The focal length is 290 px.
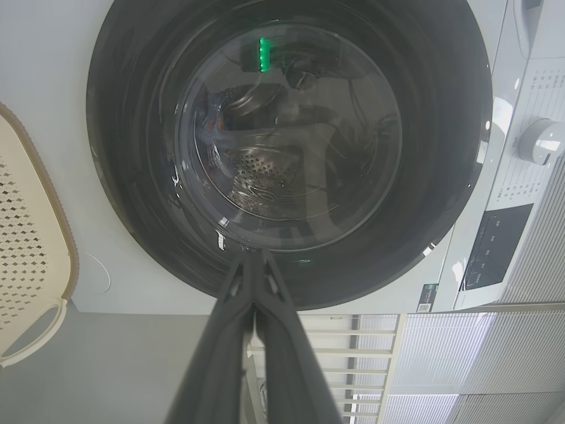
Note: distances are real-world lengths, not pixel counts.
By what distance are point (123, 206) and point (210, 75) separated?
20.7cm

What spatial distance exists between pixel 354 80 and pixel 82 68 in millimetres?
335

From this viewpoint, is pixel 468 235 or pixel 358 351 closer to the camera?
pixel 468 235

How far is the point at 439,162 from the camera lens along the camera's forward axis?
342mm

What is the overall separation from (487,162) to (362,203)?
161mm

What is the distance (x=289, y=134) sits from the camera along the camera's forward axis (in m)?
0.39

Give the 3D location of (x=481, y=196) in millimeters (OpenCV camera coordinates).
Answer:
(266, -20, 396)

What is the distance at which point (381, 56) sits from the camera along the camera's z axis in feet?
1.05

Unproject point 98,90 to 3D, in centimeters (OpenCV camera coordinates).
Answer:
(-21.1, -14.0, 30.5)

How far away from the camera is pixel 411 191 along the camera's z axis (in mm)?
371

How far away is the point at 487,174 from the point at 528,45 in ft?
0.49

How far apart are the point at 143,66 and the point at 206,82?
0.249 feet

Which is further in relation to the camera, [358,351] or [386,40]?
[358,351]

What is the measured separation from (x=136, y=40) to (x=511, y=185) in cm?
49.3

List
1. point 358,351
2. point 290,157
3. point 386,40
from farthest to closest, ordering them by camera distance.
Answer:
point 358,351, point 290,157, point 386,40

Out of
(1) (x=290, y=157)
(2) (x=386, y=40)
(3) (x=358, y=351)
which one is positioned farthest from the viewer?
(3) (x=358, y=351)

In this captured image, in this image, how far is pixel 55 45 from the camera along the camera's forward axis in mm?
312

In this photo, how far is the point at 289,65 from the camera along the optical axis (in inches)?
13.46

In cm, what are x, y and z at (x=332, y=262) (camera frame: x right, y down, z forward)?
(7.2, 7.4, 42.5)

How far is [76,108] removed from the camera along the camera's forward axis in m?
0.35

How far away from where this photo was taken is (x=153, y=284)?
0.49 m

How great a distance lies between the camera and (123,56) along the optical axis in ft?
0.95

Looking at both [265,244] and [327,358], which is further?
[327,358]
